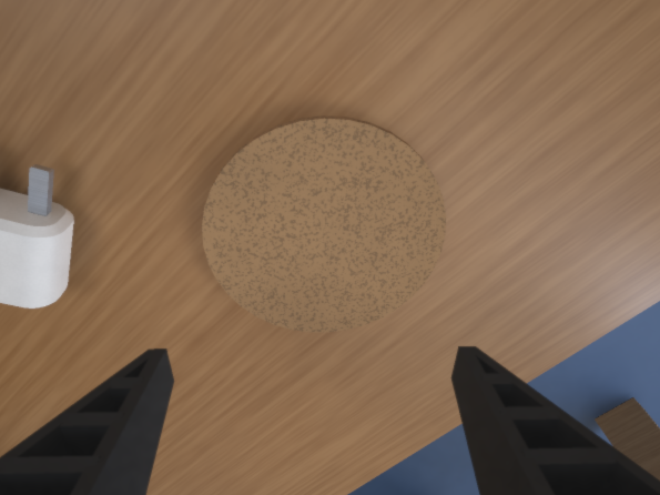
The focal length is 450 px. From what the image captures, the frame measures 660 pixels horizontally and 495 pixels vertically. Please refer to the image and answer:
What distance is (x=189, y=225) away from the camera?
0.187m

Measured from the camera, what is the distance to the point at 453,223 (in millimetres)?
196

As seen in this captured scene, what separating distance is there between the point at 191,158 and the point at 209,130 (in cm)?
1.3

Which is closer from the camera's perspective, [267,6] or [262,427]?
[267,6]

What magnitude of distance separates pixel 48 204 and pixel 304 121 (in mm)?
99

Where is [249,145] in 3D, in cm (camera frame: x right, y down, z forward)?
(-3.0, -3.8, 16.7)

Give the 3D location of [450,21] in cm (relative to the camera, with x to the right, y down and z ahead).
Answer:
(4.2, -7.8, 15.4)

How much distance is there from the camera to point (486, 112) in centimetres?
17.1

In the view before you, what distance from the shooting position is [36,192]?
0.160 meters

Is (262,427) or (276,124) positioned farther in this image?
(262,427)

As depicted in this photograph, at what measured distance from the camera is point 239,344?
22.3 cm

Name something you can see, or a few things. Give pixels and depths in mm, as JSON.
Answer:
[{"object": "plug", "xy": [20, 240], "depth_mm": 157}]

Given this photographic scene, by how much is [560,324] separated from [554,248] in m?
0.049

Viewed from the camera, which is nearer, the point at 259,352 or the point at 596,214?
the point at 596,214

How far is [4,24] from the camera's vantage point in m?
0.145

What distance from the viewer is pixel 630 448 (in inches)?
50.12

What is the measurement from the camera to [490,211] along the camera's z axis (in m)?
0.194

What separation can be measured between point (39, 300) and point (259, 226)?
0.290 feet
